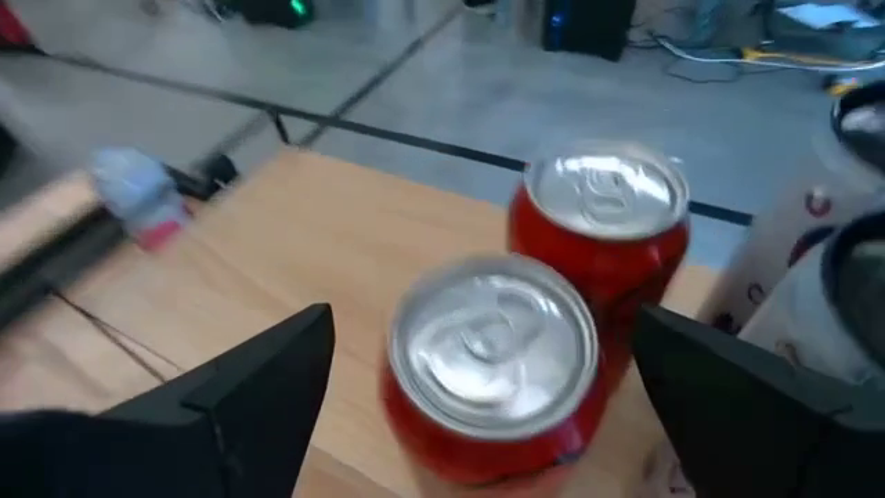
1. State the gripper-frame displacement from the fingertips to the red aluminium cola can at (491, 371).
0.2 cm right, 1.3 cm down and 0.0 cm back
